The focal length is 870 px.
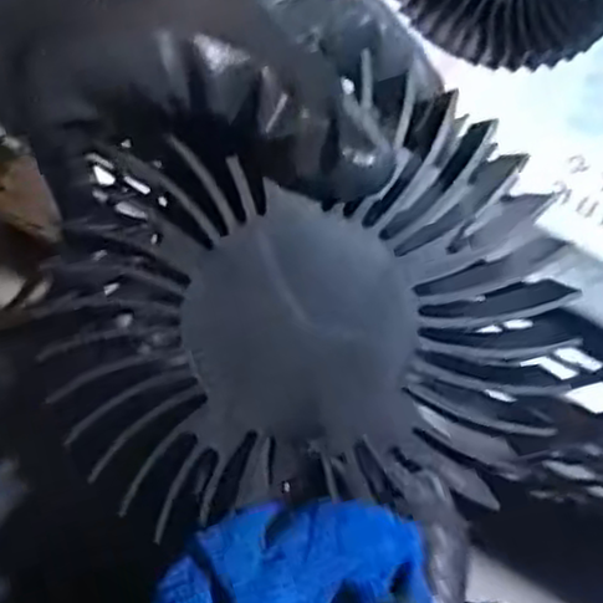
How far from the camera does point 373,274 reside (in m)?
0.267

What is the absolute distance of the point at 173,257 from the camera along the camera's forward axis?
0.862 feet

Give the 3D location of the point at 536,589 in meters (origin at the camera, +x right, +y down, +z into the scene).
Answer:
(0.205, 0.257, 0.817)

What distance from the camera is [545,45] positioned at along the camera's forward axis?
2.152 ft

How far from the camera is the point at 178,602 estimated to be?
264 millimetres

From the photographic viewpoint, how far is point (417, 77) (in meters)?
0.287

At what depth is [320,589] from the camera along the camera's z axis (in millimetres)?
251

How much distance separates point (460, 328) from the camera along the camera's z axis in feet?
0.883

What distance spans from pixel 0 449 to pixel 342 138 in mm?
253

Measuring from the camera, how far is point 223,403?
0.271 m

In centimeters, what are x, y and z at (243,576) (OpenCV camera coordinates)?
(-1.7, 7.9, 25.0)

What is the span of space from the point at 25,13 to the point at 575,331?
23.2cm

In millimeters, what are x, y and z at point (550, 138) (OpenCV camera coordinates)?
(172, -115, 648)

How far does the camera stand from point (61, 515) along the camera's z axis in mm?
414
